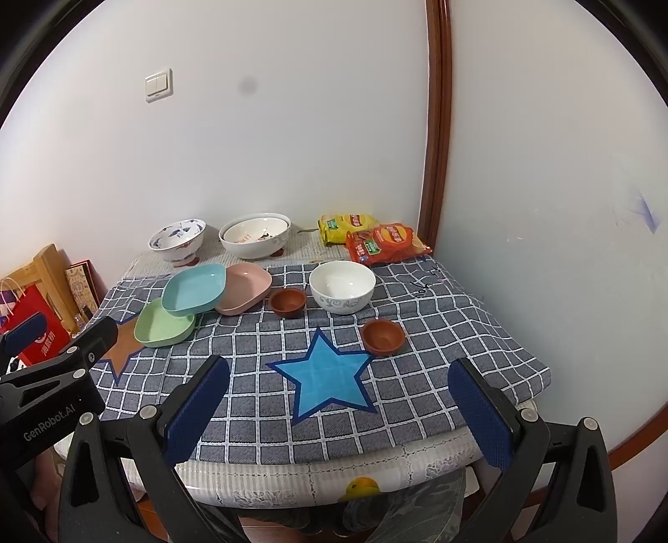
Question: To centre the green plate @ (156,328), which direction would be productive to pan, left or right?
a. left
b. right
Answer: a. left

Question: For someone standing in front of the camera and facing it, is the green plate @ (156,328) to their right or left?
a. right
b. left
Answer: a. right

